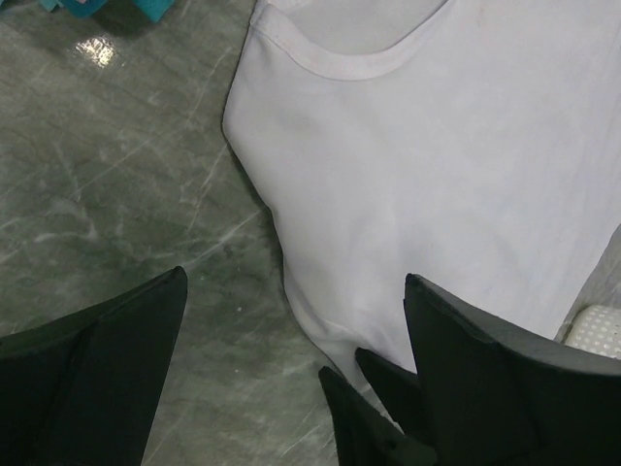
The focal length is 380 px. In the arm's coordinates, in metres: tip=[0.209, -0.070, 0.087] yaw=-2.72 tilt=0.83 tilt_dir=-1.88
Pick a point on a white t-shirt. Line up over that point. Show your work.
White t-shirt: at (444, 149)
Spot straight below the gripper: (215, 231)
Error right in the image ≈ 0.191 m
Error up in the image ≈ 0.036 m
Image right, in the arm's axes = (cos(yaw), sin(yaw)) = (cos(-2.72), sin(-2.72)) = (-0.912, -0.409)
Image up, in the arm's axes = (-sin(yaw), cos(yaw)) = (0.409, -0.912)
Move = error right × image right + error up × image up = 0.191 × (-0.912, -0.409) + 0.036 × (0.409, -0.912) = (-0.159, -0.111) m
New position = tip + move = (0.209, -0.070) + (-0.159, -0.111) = (0.050, -0.181) m
Distance to move = √((-0.159)² + (-0.111)²) = 0.194 m
Lined up before the move (within 0.02 m)? 0.194 ≥ 0.02, so no
